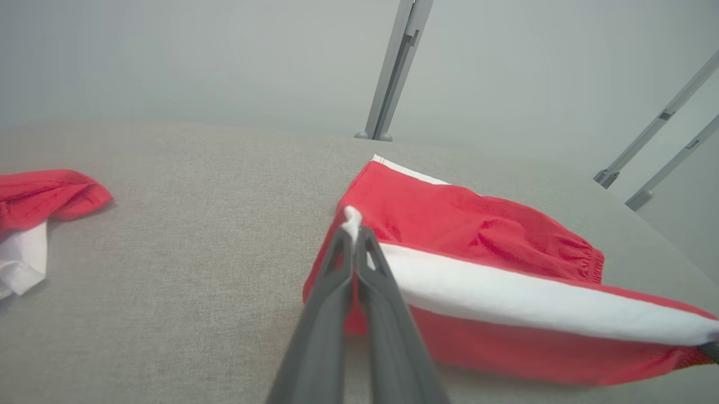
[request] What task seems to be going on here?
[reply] A gripper seems to be handling a red and white garment, perhaps to fold or spread it out.
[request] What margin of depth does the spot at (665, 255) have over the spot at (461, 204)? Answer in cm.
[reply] roughly 11.4 cm
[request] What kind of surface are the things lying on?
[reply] A plain greyish-beige surface.
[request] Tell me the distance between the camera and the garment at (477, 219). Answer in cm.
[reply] roughly 32.3 cm
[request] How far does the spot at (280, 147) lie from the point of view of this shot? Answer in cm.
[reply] roughly 38.7 cm
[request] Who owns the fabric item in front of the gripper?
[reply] Can't tell from the photo.
